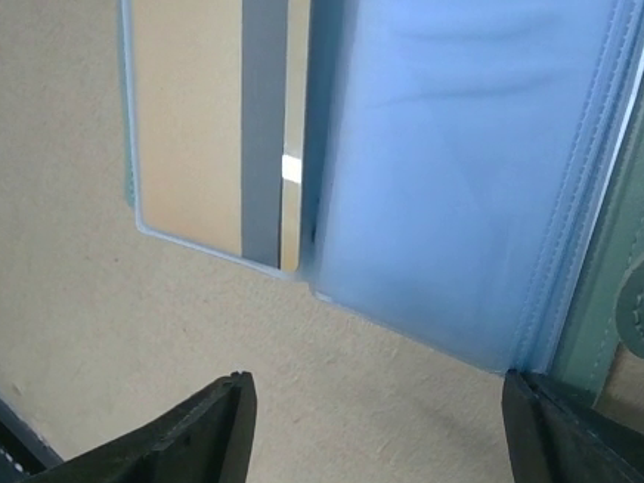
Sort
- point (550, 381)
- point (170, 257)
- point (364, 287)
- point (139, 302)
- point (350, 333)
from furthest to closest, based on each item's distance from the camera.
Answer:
point (139, 302), point (170, 257), point (350, 333), point (364, 287), point (550, 381)

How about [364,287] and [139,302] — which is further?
[139,302]

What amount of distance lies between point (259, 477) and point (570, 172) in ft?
0.535

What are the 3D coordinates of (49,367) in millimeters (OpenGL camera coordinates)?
(-126, -59, -312)

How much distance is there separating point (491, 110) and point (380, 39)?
3.0cm

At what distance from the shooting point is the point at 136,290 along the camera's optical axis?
0.247 metres

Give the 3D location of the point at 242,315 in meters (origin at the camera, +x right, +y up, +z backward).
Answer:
(-0.025, -0.024, -0.211)

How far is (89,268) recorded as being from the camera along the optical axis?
0.264 metres

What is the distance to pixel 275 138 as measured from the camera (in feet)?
0.515

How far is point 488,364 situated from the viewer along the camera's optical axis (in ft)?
0.479

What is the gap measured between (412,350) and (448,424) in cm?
2.2

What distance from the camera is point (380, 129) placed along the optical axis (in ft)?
0.479

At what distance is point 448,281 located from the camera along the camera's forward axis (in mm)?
146

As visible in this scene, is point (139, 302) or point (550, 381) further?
point (139, 302)

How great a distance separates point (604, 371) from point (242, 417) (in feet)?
0.254

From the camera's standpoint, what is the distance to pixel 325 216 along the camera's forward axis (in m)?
0.164

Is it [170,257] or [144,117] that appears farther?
[170,257]

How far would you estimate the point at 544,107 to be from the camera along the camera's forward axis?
0.122 meters

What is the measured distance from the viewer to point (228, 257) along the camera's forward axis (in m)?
0.179

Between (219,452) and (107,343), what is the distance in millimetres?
172

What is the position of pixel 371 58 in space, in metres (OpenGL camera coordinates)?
(0.011, 0.041, -0.142)

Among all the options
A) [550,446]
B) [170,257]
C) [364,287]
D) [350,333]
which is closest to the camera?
[550,446]

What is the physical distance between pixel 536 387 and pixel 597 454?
1.57 inches
